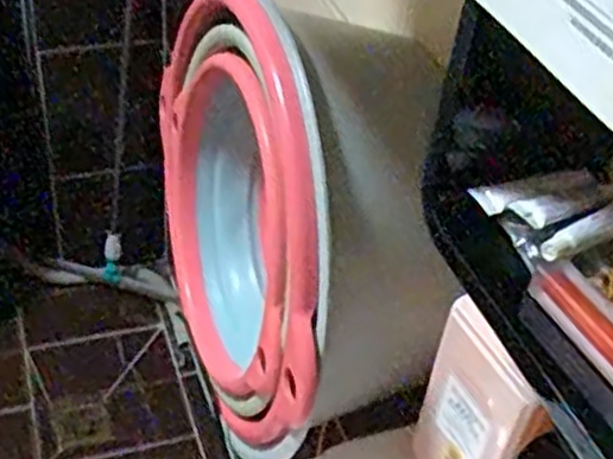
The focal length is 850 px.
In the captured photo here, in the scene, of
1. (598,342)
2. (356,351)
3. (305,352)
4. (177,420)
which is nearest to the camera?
(598,342)

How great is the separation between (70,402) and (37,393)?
7.4 centimetres

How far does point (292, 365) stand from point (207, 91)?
0.936 ft

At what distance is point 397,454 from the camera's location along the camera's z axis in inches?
24.85

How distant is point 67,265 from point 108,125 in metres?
0.350

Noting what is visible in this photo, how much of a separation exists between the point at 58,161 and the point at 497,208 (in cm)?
155.6

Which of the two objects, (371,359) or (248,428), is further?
(248,428)

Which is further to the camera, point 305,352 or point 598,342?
point 305,352

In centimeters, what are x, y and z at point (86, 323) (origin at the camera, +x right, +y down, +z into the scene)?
(-49.9, 21.3, 189.8)

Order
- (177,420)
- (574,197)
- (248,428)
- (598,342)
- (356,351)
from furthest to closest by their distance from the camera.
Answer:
(177,420), (248,428), (356,351), (574,197), (598,342)

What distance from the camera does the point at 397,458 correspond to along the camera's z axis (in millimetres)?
630

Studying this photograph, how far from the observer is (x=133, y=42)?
165.6 centimetres

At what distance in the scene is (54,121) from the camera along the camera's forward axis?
1770 mm

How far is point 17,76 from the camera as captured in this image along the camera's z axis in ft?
5.423

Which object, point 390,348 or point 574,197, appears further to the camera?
point 390,348

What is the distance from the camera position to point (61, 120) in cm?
177.3

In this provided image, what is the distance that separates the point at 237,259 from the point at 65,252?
4.059 feet

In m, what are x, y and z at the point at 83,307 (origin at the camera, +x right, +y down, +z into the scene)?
(-0.507, 0.179, 1.906)

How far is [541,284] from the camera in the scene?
0.400 meters

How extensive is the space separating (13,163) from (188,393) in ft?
2.048

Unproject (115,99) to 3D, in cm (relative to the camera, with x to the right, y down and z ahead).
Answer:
(-40.5, -27.8, 178.0)

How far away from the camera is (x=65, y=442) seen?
1.728 metres

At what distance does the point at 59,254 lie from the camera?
1918mm
